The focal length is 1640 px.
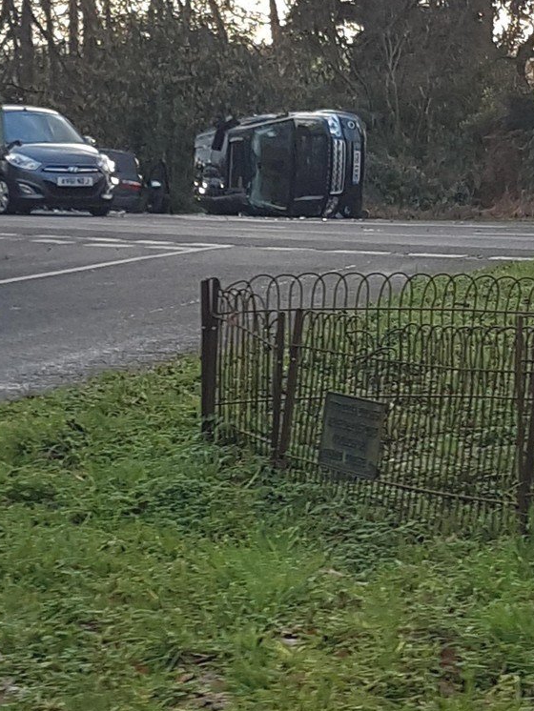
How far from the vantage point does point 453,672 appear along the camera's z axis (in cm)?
464

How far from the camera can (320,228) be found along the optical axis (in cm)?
2122

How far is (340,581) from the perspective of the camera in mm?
5466

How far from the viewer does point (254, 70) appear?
3625 cm

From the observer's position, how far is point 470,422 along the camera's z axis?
654 cm

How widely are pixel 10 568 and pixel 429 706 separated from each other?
5.69 ft

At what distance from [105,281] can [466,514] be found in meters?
7.97

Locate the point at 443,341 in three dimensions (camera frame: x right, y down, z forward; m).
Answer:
(0.79, -0.06, 7.27)

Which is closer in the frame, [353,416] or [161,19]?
[353,416]

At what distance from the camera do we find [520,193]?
37788mm

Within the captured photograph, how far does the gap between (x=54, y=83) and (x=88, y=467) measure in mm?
32561

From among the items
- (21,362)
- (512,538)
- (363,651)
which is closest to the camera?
(363,651)

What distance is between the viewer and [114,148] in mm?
35704

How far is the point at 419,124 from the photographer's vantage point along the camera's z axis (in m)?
41.4

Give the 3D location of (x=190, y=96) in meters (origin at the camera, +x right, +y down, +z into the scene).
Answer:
(-1.65, -5.56, 35.51)

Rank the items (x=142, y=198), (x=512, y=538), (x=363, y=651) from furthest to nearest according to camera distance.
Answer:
(x=142, y=198)
(x=512, y=538)
(x=363, y=651)

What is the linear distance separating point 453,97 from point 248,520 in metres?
36.1

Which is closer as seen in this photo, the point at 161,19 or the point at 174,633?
the point at 174,633

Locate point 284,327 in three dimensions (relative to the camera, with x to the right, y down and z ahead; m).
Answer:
(0.07, -0.12, 6.87)

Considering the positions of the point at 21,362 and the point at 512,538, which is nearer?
the point at 512,538

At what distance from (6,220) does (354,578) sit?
55.9 ft

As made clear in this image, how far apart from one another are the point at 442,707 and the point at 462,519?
6.18 ft

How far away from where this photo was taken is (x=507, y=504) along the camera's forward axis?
6066mm
